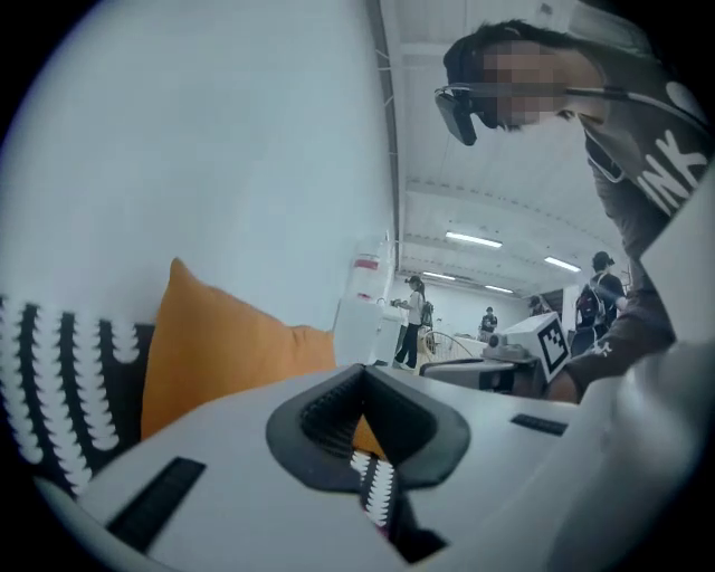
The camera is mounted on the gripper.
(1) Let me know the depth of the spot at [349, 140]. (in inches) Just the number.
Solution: 32.8
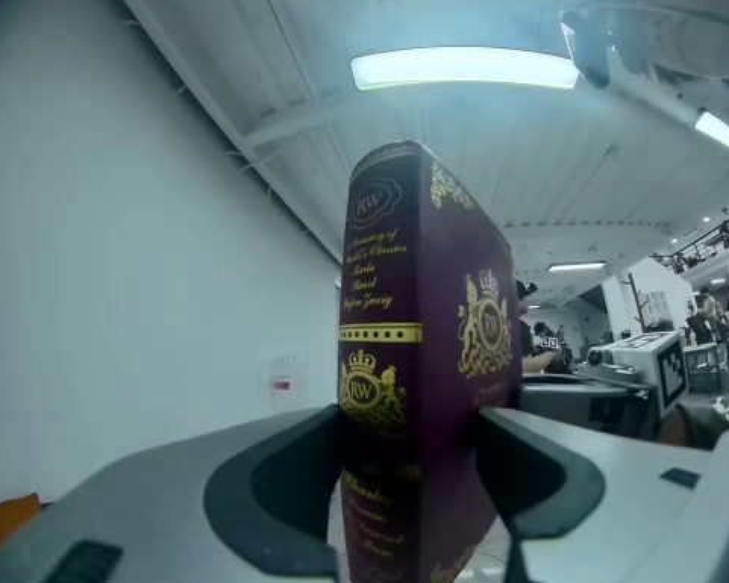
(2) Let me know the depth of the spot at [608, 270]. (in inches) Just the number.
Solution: 134.2
